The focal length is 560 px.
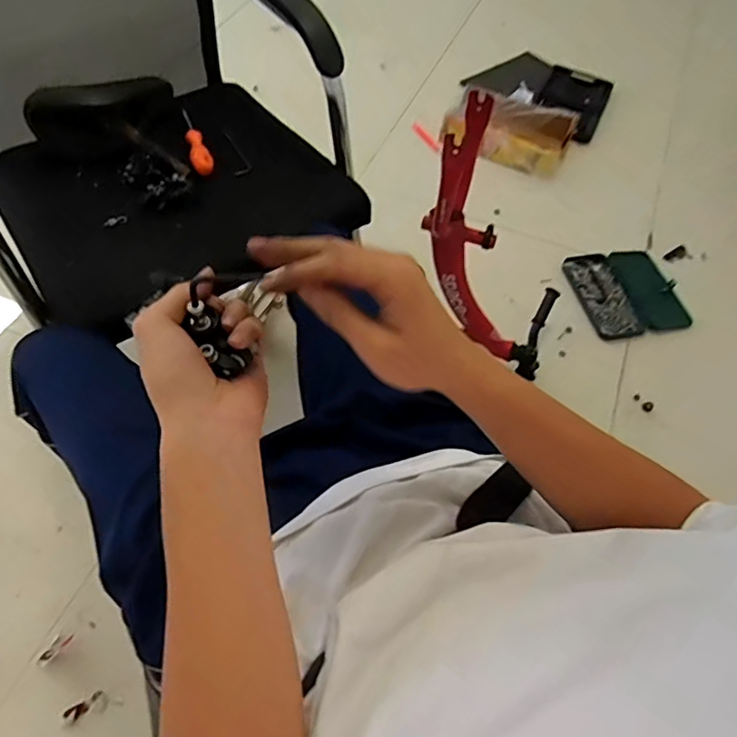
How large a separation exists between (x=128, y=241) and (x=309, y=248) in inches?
21.25

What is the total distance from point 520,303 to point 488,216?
28.2 centimetres

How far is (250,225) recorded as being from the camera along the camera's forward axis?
0.84 m

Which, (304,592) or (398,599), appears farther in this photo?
(304,592)

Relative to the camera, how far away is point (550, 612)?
12.11 inches

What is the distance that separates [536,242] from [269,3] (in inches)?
34.45

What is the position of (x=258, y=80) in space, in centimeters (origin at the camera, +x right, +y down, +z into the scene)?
(-36.1, -94.4, 183.1)

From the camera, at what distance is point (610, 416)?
1.17 m

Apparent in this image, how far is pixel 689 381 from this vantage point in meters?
1.21

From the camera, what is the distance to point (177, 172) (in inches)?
33.41

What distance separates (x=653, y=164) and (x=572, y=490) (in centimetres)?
179.9

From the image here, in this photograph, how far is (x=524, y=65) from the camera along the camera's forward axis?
6.299 feet

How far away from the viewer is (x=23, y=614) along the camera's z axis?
931 mm

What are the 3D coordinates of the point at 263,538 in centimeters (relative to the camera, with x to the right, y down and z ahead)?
(-6.3, 10.1, 33.3)

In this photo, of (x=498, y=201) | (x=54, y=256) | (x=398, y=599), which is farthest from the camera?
(x=498, y=201)

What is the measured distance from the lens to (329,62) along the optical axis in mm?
787

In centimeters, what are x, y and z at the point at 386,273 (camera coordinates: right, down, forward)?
(1.0, -5.6, 32.8)

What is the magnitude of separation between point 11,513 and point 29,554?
0.286ft

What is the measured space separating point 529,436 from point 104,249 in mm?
657

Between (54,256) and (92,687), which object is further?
(92,687)

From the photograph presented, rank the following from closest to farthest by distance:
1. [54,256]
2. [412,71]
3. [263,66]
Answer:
[54,256] < [263,66] < [412,71]

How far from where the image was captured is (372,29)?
6.495ft

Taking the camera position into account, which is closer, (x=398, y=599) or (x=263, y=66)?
(x=398, y=599)
